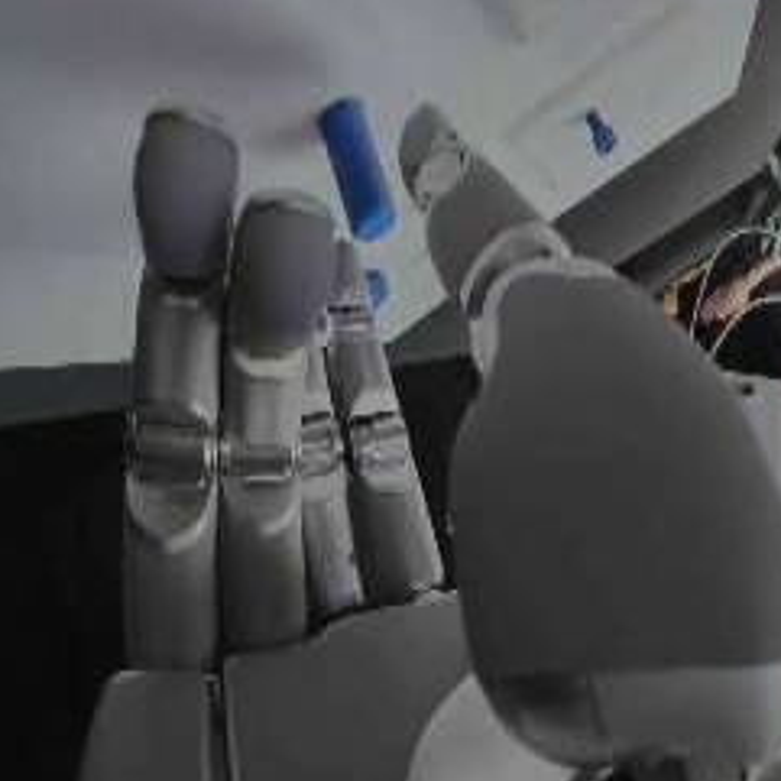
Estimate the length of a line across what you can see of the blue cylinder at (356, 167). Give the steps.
True size ≈ 4.0 cm
Endpoints: (337, 104), (378, 234)
Apparent size = √((378 − 337)² + (234 − 104)²) = 136 px
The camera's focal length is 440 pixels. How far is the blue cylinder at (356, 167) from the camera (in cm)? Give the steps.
Depth = focal length × true size / apparent size = 440 × 4.0 / 136 = 12.9 cm
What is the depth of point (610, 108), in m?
0.23
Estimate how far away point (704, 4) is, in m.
0.17
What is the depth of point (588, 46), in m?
0.18
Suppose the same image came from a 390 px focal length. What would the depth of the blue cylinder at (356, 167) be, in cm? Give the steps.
Depth = focal length × true size / apparent size = 390 × 4.0 / 136 = 11.5 cm
